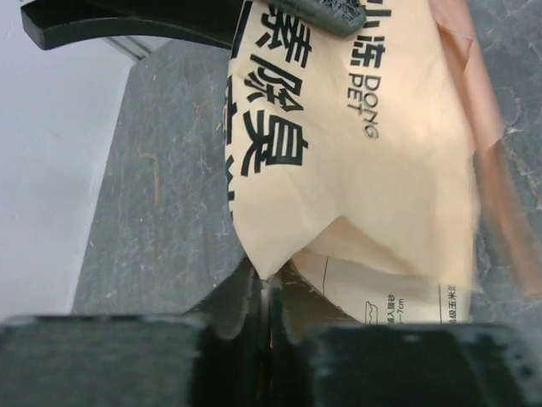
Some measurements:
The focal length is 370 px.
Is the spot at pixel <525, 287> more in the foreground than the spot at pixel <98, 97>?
Yes
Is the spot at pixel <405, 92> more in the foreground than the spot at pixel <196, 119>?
Yes
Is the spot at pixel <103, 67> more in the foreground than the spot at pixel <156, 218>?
No
